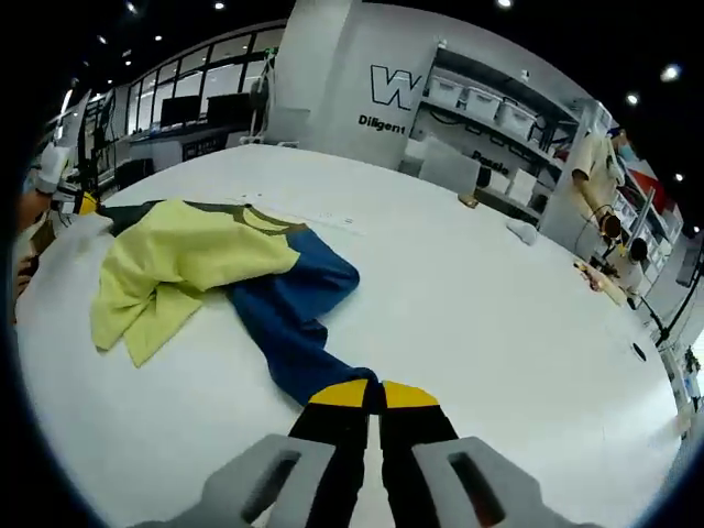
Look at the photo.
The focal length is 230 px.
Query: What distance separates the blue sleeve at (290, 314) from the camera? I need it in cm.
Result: Roughly 20.3 centimeters
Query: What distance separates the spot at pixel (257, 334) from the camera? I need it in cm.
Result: Roughly 18.8 centimeters
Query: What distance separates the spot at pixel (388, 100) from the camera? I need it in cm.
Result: Roughly 191.9 centimeters
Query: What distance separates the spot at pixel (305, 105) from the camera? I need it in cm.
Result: Roughly 182.6 centimeters
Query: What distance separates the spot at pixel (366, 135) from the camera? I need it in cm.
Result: Roughly 218.8 centimeters
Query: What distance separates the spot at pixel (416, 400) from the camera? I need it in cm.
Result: Roughly 8.6 centimeters
